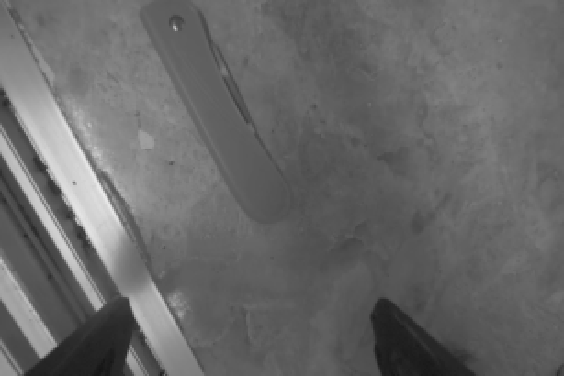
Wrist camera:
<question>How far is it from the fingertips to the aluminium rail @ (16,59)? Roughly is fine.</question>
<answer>approx. 135 mm</answer>
